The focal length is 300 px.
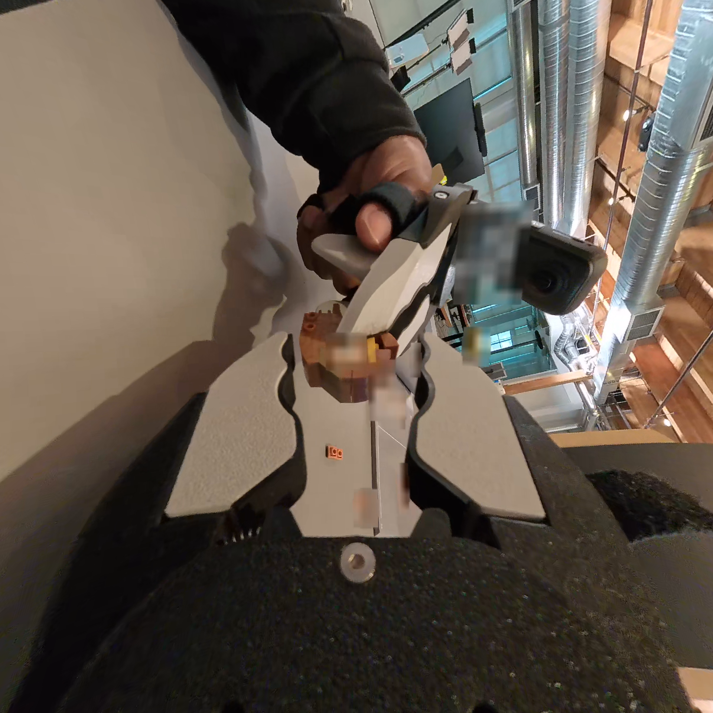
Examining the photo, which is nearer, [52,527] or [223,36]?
[52,527]

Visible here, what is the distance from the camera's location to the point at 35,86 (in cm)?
11.0

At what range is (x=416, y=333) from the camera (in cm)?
20.0

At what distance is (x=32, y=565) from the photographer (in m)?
0.079

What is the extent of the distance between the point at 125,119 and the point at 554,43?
236.12 inches

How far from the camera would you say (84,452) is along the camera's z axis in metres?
0.094

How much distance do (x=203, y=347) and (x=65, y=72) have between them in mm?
122

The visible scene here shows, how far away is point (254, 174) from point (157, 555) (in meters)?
0.250

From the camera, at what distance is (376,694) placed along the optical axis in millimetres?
38

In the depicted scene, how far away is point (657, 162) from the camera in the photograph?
244.9 cm

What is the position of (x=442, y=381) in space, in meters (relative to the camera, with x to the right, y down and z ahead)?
(0.028, 0.008, 0.097)

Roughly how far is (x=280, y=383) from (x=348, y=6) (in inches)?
90.96

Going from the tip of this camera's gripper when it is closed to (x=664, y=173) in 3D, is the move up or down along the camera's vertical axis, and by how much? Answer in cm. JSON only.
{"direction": "up", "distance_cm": 148.1}

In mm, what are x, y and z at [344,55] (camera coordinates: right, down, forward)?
(-8, -199, 197)

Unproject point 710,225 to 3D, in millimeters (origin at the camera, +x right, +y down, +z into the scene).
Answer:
(3718, -1380, 3144)

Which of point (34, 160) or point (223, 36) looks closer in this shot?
point (34, 160)

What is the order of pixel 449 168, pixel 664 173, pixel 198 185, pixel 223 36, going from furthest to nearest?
pixel 449 168 > pixel 664 173 > pixel 223 36 > pixel 198 185

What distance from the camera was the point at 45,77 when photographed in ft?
0.375

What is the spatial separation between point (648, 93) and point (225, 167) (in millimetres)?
5337

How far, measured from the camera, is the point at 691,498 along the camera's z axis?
0.151 meters

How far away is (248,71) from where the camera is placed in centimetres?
20.6

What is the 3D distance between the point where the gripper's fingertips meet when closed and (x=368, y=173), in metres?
0.124

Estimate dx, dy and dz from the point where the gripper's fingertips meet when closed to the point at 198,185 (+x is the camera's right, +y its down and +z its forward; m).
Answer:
(-0.091, -0.089, 0.029)

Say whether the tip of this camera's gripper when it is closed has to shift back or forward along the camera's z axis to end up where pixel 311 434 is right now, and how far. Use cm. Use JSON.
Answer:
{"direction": "forward", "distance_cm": 5.9}

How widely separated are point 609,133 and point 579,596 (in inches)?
241.44

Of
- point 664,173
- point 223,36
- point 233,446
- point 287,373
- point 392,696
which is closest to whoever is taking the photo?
point 392,696

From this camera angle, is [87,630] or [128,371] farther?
[128,371]
